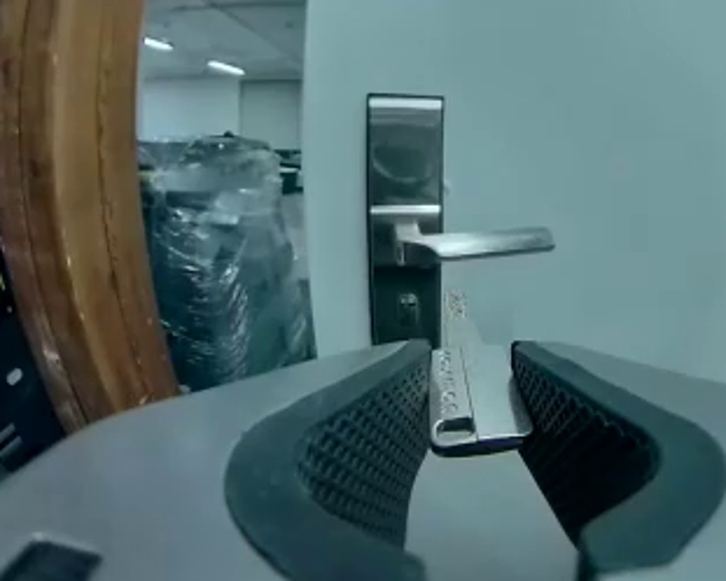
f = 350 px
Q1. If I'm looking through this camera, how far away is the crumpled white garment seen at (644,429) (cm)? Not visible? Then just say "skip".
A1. skip

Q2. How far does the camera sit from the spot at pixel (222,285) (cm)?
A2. 99.9

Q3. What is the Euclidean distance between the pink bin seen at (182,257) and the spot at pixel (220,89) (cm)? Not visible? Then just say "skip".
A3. skip

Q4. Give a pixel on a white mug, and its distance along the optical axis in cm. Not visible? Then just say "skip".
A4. skip

